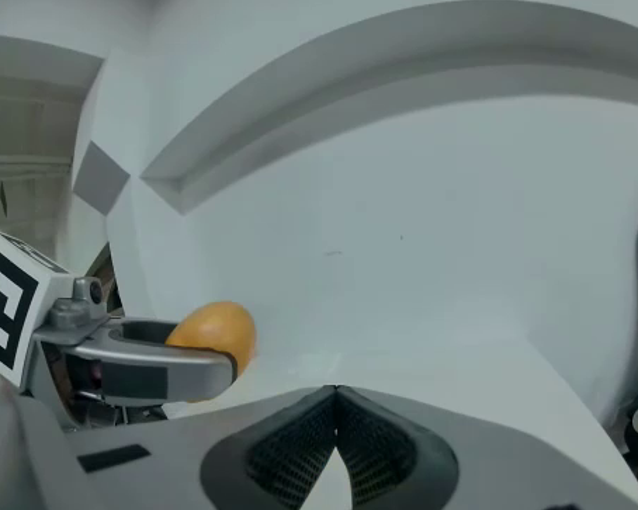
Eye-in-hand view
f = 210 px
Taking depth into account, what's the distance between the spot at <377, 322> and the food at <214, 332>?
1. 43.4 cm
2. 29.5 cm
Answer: 1
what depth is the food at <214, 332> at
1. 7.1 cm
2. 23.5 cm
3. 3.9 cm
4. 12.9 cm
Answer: 4
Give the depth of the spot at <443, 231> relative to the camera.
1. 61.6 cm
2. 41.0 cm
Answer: 2
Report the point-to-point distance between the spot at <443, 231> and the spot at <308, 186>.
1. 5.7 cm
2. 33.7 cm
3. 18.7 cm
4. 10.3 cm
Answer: 2
